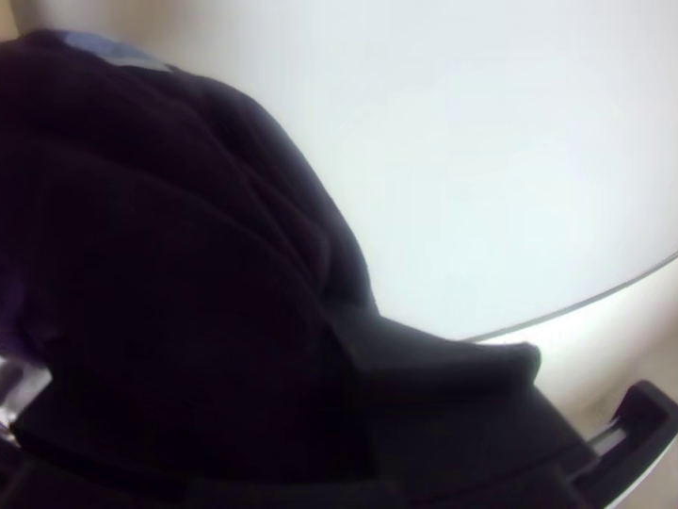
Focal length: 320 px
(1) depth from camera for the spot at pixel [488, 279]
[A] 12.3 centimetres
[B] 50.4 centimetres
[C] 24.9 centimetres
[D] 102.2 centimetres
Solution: [B] 50.4 centimetres
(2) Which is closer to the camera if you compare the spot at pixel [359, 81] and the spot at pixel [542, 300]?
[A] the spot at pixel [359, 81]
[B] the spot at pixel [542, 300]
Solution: [A] the spot at pixel [359, 81]
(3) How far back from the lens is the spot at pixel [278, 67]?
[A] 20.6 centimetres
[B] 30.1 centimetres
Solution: [B] 30.1 centimetres
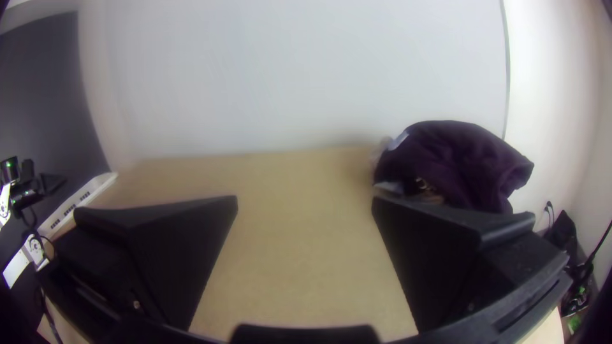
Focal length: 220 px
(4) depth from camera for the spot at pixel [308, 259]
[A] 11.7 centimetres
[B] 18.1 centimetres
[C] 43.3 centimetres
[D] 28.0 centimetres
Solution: [D] 28.0 centimetres
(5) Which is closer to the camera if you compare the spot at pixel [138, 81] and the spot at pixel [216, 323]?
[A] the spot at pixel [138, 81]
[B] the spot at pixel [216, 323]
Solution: [B] the spot at pixel [216, 323]
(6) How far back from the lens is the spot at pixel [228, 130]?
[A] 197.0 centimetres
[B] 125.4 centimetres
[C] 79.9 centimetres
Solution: [C] 79.9 centimetres
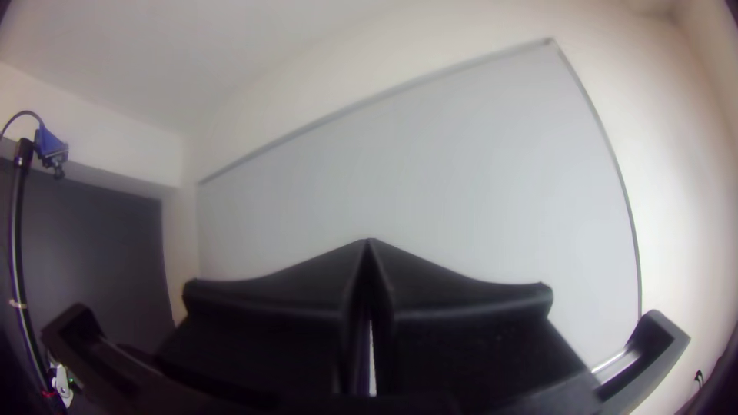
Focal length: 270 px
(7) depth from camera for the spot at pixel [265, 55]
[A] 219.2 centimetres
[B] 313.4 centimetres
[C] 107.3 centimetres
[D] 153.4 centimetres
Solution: [C] 107.3 centimetres
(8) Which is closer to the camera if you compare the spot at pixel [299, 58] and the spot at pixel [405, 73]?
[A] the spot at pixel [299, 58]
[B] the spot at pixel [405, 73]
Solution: [B] the spot at pixel [405, 73]
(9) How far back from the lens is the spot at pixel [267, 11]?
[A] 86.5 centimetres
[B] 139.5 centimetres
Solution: [A] 86.5 centimetres
